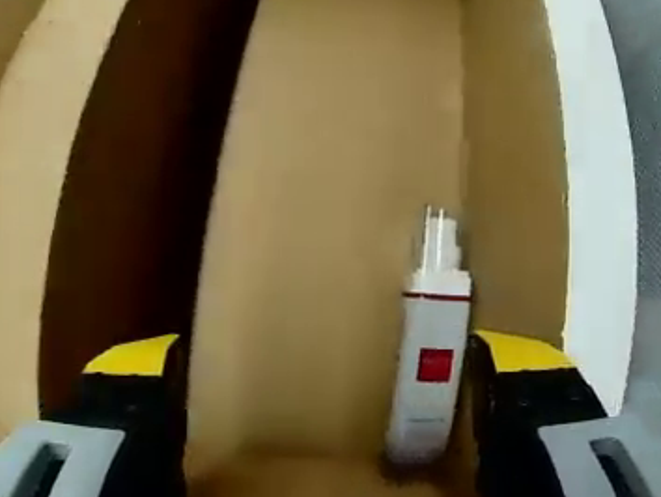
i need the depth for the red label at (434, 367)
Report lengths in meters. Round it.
0.16
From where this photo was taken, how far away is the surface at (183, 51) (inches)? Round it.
6
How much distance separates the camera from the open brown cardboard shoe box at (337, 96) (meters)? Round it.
0.19
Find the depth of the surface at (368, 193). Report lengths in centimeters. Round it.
19
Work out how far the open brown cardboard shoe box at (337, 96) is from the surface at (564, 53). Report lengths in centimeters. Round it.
17
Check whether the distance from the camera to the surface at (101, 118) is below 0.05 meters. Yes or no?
no
